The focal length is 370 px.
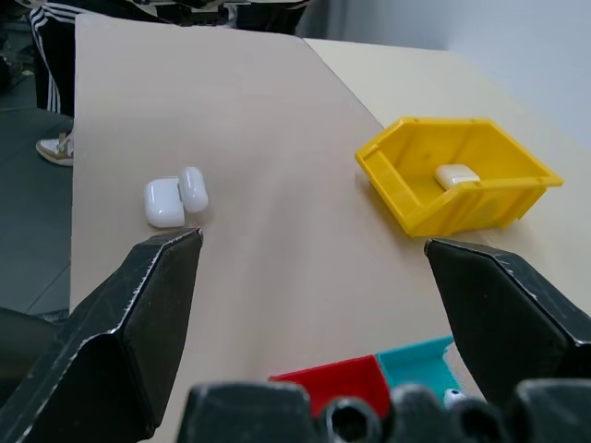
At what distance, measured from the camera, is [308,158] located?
0.422 metres

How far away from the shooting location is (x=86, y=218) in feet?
0.983

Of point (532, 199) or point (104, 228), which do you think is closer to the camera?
point (104, 228)

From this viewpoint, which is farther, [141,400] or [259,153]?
[259,153]

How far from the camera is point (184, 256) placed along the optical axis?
84 millimetres

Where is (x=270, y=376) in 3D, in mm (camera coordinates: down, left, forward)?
(101, 14, 235)

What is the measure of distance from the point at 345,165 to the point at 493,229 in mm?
176

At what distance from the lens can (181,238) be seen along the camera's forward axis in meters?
0.085

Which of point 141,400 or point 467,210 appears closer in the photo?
point 141,400

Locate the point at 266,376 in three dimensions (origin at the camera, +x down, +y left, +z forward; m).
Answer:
(0.101, 0.016, 0.235)

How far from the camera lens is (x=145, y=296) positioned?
2.46 inches

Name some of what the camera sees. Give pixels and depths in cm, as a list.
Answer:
- bin [411,205]: 33.9 cm

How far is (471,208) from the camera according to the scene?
1.144 ft

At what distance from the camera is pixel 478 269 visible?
77 millimetres

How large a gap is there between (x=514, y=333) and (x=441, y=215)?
0.292m

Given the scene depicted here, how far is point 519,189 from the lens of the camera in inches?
14.11

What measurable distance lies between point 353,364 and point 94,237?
0.217 m

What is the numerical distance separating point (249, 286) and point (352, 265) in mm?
94
